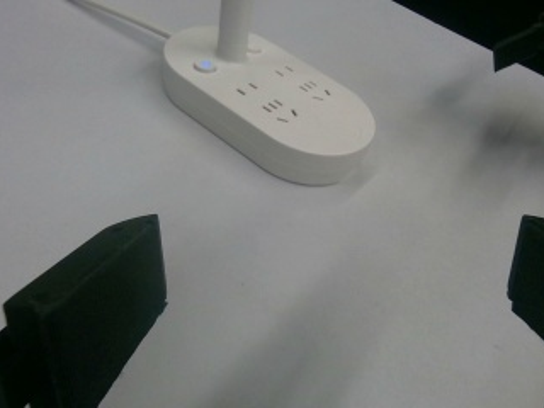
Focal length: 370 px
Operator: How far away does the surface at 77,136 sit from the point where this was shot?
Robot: 25.2cm
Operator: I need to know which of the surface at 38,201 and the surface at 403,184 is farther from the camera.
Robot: The surface at 403,184
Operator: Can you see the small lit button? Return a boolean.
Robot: True
